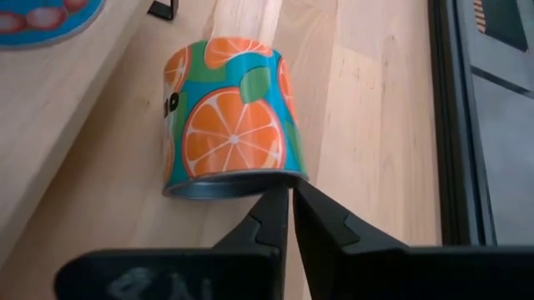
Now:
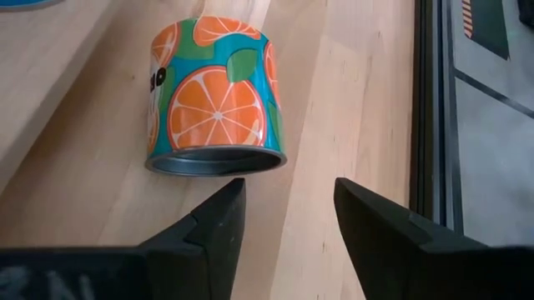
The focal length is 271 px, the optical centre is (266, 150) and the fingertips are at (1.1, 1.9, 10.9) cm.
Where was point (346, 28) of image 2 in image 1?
[358, 35]
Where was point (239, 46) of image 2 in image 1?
[251, 65]
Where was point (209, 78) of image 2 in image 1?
[223, 101]
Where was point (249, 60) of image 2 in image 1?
[263, 78]
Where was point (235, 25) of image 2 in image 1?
[246, 44]
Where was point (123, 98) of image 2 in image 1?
[139, 124]
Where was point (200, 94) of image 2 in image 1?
[214, 118]
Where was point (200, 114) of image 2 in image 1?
[216, 139]
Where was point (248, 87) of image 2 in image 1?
[263, 106]
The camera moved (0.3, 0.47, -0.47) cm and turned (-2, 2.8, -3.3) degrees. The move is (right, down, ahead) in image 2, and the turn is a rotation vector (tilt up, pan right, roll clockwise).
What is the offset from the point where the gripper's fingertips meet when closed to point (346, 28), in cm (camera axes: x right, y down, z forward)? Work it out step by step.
Match in image 1: (358, 35)
Lens distortion: small
With the camera's turn undone = (358, 35) rotated by (2, -2.8, 3.3) degrees = (351, 31)
Shift in x = 351 - 346 = 5 px, too small to triangulate
Estimated depth: about 22.8 cm
Right of the camera = (x - centre x) * depth / focal length = (346 - 266) * 22.8 / 271 = 6.7 cm
Down from the camera = (y - centre y) * depth / focal length = (28 - 150) * 22.8 / 271 = -10.3 cm
From the fingertips = (right, down, depth) - fingertips = (6.7, -10.3, 22.8) - (1.1, 1.9, 10.9) = (5.6, -12.2, 11.9) cm
Is that point where the fingertips would close? no
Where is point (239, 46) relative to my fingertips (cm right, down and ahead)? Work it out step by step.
Match in image 1: (251, 65)
Lens distortion: small
With the camera's turn undone = (251, 65) rotated by (2, -2.8, 3.3) degrees = (243, 53)
Shift in y = 53 - 46 = 7 px, too small to triangulate
Estimated depth: about 10.3 cm
Right of the camera = (x - centre x) * depth / focal length = (239 - 266) * 10.3 / 271 = -1.0 cm
Down from the camera = (y - centre y) * depth / focal length = (46 - 150) * 10.3 / 271 = -4.0 cm
From the fingertips = (right, down, depth) - fingertips = (-1.0, -4.0, 10.3) - (1.1, 1.9, 10.9) = (-2.1, -5.9, -0.6) cm
Is that point where the fingertips would close? no
